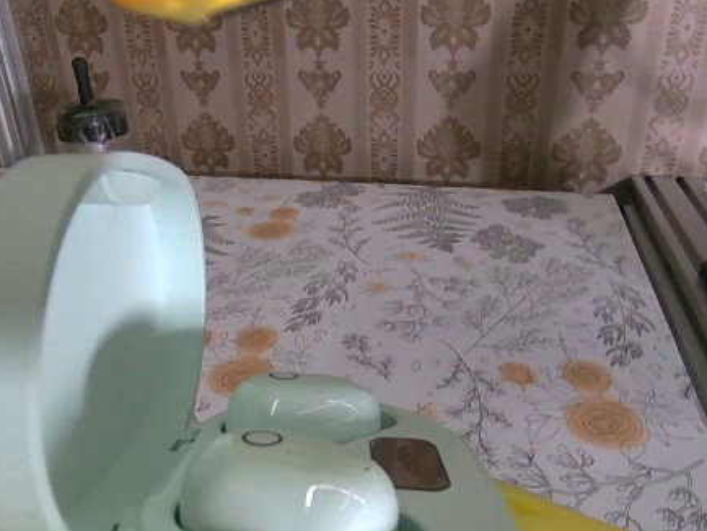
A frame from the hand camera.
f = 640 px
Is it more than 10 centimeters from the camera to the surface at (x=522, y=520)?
no
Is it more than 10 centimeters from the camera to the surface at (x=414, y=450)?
no
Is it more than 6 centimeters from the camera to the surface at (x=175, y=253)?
yes
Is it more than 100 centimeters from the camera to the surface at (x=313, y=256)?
no
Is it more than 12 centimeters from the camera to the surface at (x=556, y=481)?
yes
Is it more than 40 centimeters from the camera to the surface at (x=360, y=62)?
yes
